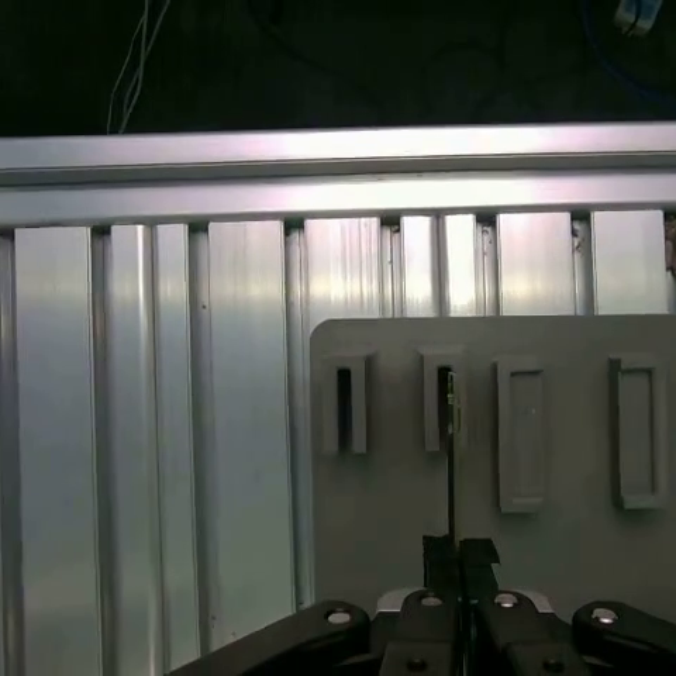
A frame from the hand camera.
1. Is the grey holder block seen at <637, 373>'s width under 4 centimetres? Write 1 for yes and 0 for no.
1
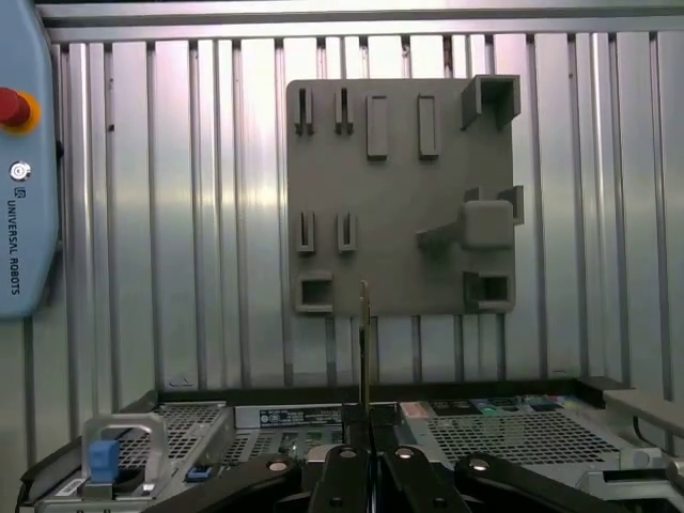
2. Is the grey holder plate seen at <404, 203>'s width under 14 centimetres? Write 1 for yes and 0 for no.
0
